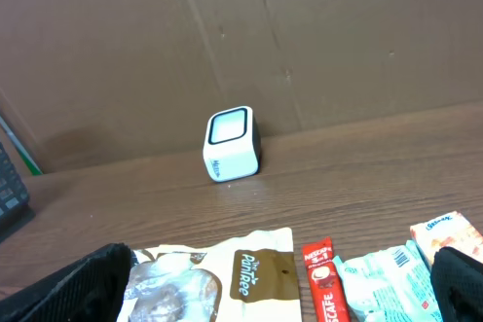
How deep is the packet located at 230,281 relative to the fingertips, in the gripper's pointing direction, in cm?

~15.2 centimetres

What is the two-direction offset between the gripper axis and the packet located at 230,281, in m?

Left: 0.052 metres, then down: 0.177 metres

